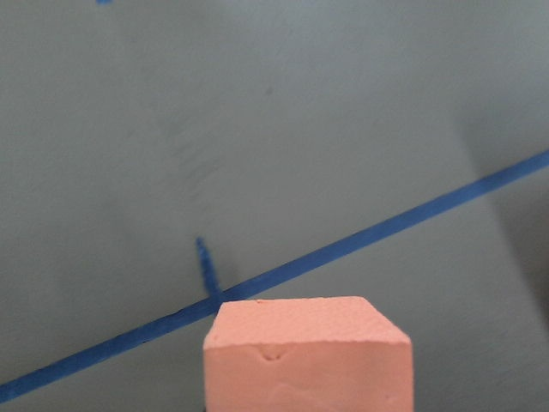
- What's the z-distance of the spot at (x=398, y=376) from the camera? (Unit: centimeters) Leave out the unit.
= 11.4
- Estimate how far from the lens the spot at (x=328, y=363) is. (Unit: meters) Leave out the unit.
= 0.114
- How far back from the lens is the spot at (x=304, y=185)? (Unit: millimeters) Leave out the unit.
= 253
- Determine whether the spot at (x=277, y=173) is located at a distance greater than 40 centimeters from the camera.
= nope
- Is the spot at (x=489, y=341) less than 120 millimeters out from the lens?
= nope
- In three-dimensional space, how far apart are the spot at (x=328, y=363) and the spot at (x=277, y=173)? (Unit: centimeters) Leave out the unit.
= 15.4
